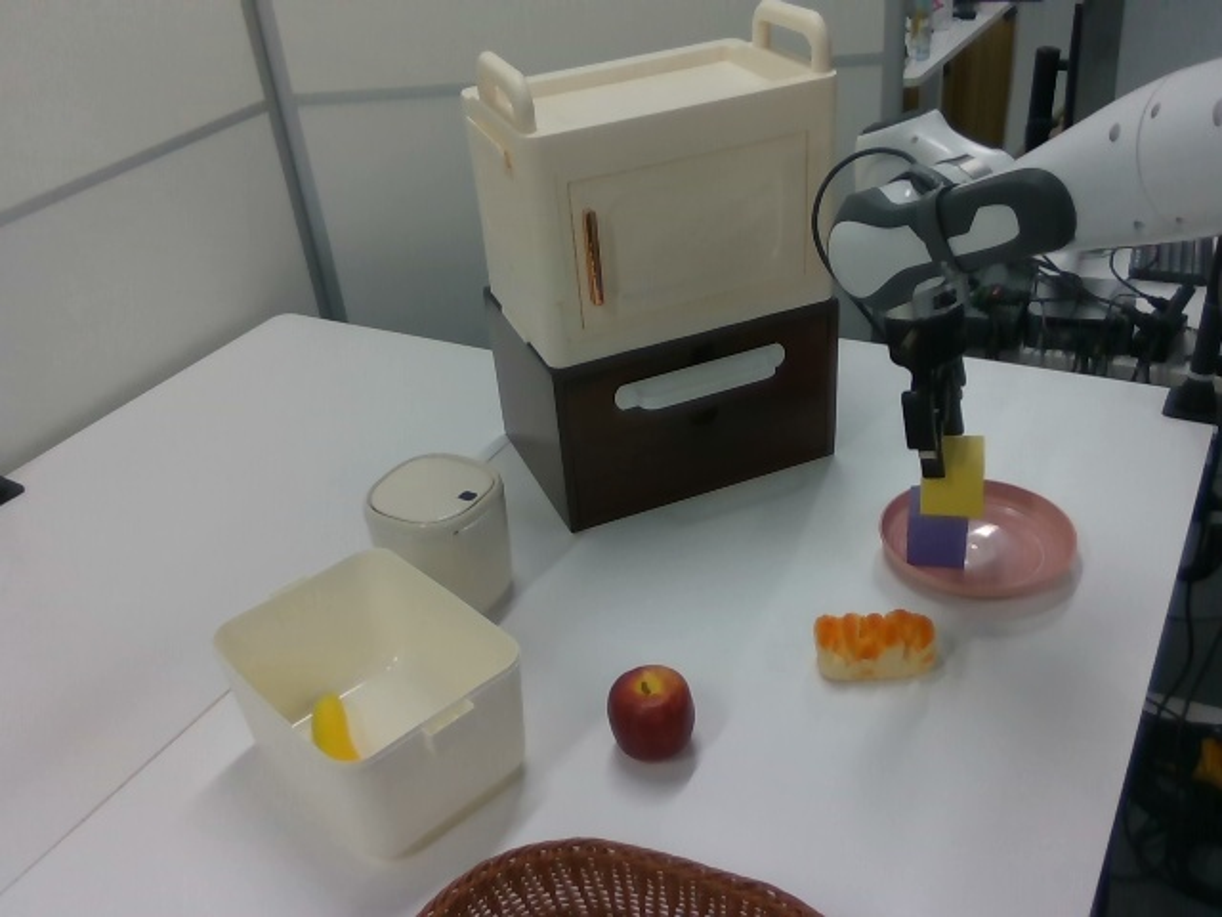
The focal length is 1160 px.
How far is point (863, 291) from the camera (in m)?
0.971
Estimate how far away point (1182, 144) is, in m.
0.704
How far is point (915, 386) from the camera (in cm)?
112.6
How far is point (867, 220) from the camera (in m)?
0.939
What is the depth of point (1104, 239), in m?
0.793
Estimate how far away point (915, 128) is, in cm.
101.3
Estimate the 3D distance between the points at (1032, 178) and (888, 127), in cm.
25.1
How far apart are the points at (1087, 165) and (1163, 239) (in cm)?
7.2
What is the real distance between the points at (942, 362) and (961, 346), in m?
0.024
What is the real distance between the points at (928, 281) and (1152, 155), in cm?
25.0
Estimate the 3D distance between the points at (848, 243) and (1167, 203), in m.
0.273
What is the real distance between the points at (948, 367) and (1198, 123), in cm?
47.7
